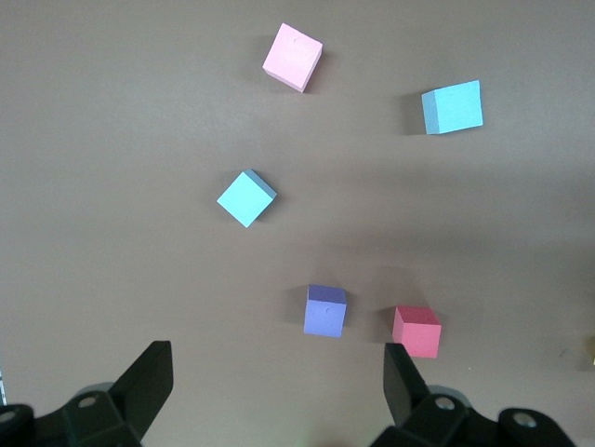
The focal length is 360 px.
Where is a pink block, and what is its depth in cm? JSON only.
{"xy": [294, 55], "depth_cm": 48.2}
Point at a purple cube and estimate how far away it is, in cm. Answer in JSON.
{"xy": [327, 303], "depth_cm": 56.7}
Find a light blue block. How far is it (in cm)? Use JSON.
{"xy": [246, 197], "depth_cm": 53.0}
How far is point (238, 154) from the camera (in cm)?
57.5
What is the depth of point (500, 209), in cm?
57.8
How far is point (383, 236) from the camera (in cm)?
59.7
